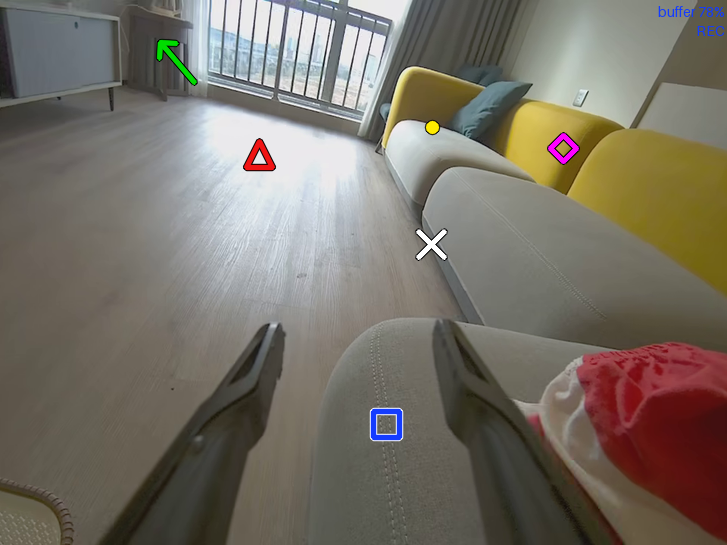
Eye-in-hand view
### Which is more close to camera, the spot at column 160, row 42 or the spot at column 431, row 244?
The spot at column 431, row 244.

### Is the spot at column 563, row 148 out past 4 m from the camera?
Nope.

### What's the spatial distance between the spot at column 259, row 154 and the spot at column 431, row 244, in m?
1.27 m.

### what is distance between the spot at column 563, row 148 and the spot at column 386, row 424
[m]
1.78 m.

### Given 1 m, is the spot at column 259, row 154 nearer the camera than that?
Nope.

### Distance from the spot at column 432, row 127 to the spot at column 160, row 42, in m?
2.08 m.

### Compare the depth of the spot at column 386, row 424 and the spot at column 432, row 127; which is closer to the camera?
The spot at column 386, row 424.

